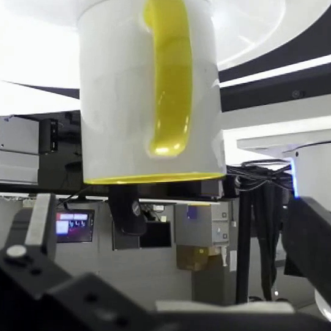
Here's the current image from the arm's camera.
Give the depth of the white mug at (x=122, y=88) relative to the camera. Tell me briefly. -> 0.7 ft, roughly.
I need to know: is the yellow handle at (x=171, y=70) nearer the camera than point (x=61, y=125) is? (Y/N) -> Y
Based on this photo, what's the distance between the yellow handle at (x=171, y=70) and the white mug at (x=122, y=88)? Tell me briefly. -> Estimated: 0.1 ft.
